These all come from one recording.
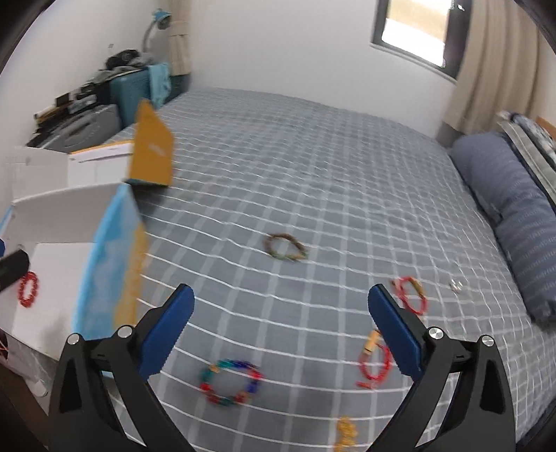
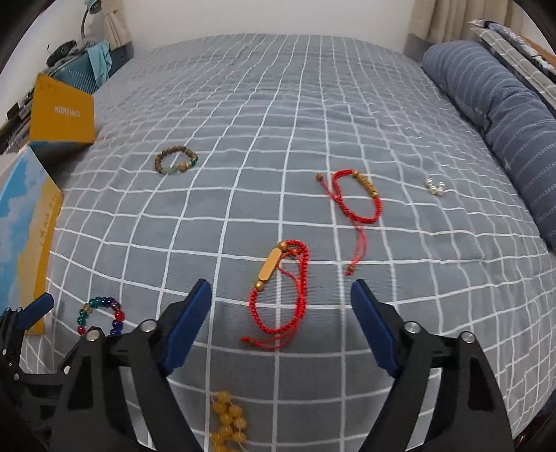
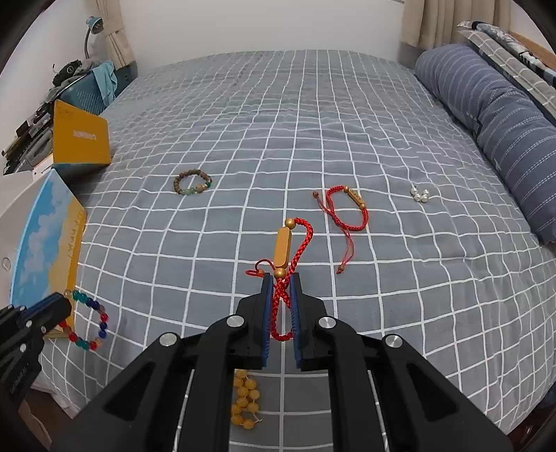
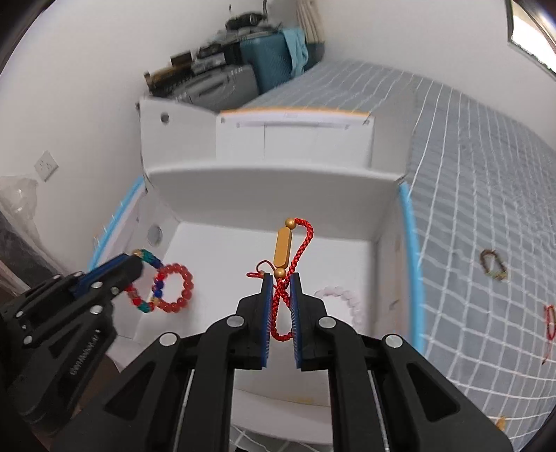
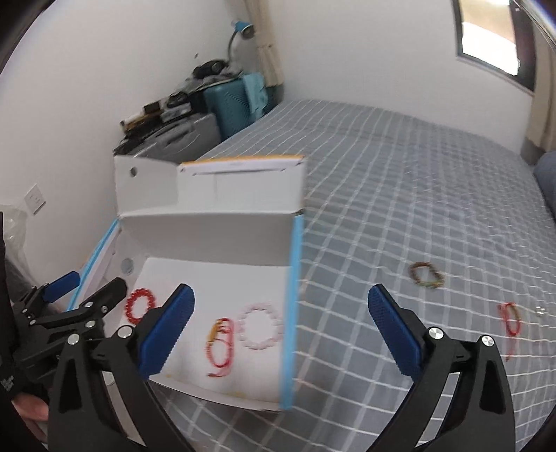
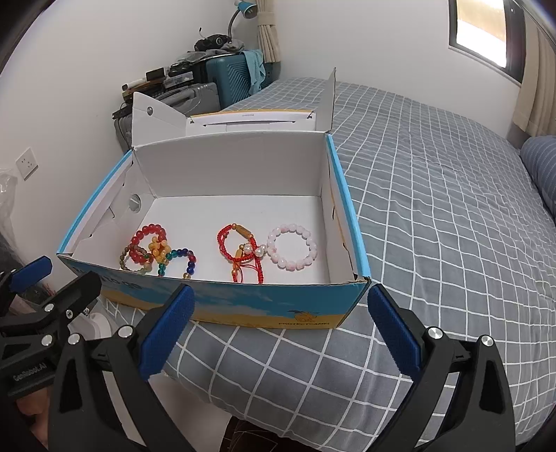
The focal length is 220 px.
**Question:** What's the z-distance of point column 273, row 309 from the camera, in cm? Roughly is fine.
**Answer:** 17cm

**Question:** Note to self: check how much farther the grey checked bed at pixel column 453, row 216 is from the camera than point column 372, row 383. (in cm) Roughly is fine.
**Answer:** 16cm

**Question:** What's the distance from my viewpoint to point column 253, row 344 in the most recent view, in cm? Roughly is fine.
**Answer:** 21cm

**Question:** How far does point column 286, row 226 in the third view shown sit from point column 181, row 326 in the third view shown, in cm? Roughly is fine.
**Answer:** 15cm

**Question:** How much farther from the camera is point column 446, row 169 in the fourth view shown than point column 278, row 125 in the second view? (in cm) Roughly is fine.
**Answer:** 7cm

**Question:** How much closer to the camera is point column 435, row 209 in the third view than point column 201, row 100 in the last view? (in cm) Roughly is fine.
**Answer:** 51cm

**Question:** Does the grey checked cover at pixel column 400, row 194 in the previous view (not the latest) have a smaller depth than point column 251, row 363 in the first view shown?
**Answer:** No

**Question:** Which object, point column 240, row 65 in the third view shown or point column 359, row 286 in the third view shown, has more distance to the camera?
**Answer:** Point column 240, row 65 in the third view shown

